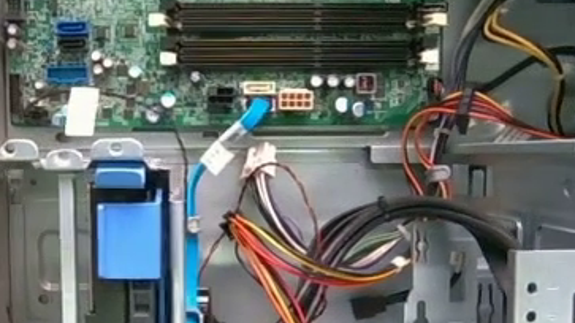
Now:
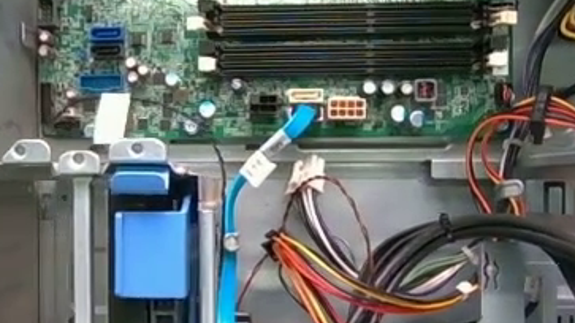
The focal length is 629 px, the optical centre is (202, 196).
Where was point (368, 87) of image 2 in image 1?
[315, 81]
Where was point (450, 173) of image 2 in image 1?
[387, 158]
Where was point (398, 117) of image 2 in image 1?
[341, 108]
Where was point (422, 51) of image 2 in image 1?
[363, 48]
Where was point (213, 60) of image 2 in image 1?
[173, 55]
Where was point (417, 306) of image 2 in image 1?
[357, 278]
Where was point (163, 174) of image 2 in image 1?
[140, 170]
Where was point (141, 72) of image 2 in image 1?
[106, 64]
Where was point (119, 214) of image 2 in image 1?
[101, 206]
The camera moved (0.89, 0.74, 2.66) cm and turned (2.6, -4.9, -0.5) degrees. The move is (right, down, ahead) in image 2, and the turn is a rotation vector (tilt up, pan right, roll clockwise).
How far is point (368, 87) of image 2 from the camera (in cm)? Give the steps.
Match in image 1: (315, 81)
Lens distortion: small
With the camera's turn undone = (315, 81) rotated by (-2.6, 4.9, 0.5) degrees = (371, 110)
Parallax in y = 110 - 87 = 23 px
Pixels from centre = 110 - 196 = -86 px
Depth = (focal length * move down - pixels from centre * move ahead) / parallax = (629 * 0.74 - (-86) * 2.66) / 23 = (465.46 - (-228.76)) / 23 = 694.22 / 23 = 30.2 cm
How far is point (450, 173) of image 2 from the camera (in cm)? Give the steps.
Match in image 1: (387, 158)
Lens distortion: small
With the camera's turn undone = (387, 158) rotated by (-2.6, 4.9, 0.5) degrees = (447, 188)
Parallax in y = 188 - 173 = 15 px
Pixels from centre = 188 - 196 = -8 px
Depth = (focal length * move down - pixels from centre * move ahead) / parallax = (629 * 0.74 - (-8) * 2.66) / 15 = (465.46 - (-21.28)) / 15 = 486.74 / 15 = 32.4 cm
